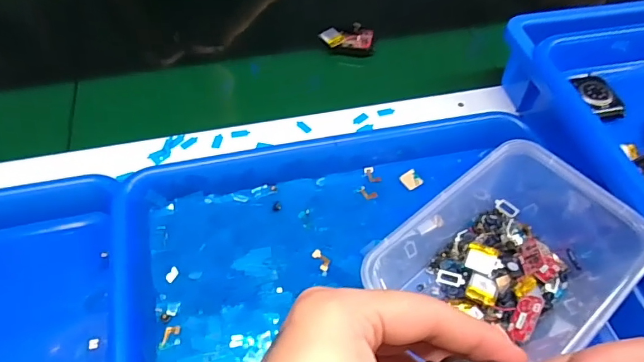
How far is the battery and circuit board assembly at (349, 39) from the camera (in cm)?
46.4
